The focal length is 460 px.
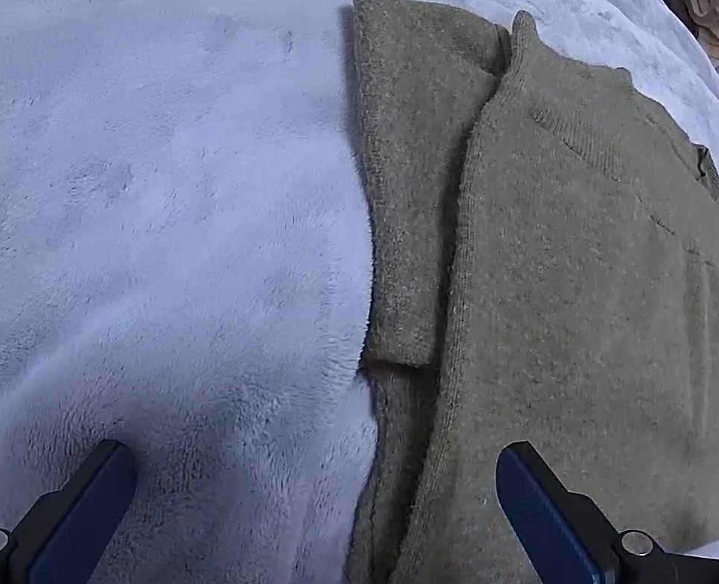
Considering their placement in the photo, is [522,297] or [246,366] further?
[522,297]

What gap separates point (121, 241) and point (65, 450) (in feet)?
0.202

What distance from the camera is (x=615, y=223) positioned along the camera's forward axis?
0.194m

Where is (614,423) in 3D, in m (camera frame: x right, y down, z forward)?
(0.118, 0.058, 0.184)

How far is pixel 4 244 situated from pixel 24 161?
27 mm

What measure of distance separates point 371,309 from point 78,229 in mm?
92

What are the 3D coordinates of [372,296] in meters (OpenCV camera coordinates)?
(0.004, 0.001, 0.140)

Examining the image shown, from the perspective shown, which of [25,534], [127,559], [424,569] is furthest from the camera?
[424,569]

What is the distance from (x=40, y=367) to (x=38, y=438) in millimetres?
20

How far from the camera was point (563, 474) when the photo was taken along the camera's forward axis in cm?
16.4

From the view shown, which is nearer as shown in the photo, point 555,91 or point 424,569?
point 424,569

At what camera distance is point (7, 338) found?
101 mm

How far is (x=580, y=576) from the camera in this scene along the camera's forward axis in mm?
64

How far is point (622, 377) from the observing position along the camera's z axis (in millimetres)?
189

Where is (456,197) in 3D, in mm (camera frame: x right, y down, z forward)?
(35, -34, 160)

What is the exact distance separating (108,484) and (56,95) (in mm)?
120

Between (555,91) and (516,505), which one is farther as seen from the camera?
(555,91)

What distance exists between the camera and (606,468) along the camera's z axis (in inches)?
6.99

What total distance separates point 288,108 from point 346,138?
24mm

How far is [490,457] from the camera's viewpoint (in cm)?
14.7

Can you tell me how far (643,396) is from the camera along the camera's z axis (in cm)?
19.4

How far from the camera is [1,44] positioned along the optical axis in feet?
0.344

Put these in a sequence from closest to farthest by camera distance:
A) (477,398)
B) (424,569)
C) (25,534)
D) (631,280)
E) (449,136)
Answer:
(25,534), (424,569), (477,398), (449,136), (631,280)
